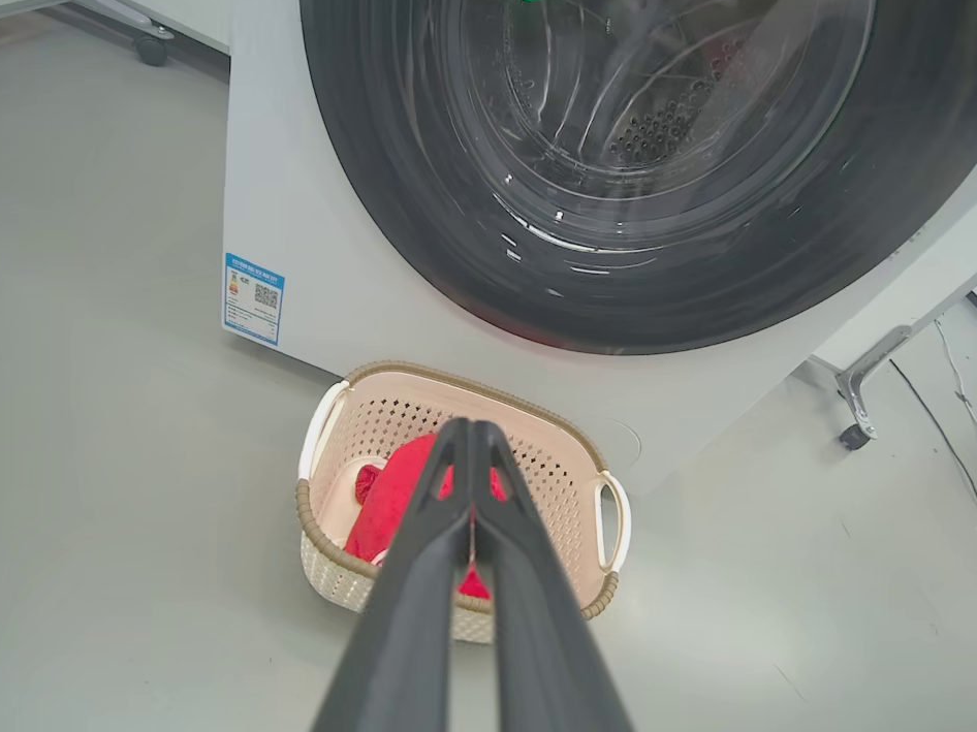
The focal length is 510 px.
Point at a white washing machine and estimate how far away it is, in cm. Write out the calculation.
Position in the image: (575, 186)
Edges: (224, 241), (906, 241)
Size in the image = 906 - 224 = 682 px
Real size ≈ 57.9 cm
Depth = focal length * real size / size in the image = 510 * 57.9 / 682 = 43.3 cm
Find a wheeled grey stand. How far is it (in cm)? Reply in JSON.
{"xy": [850, 377], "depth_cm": 109.5}
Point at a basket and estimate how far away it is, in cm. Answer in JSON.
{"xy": [396, 400], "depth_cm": 51.0}
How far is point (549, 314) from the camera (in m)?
0.441
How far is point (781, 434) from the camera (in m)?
0.957
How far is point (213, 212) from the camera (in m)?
0.735
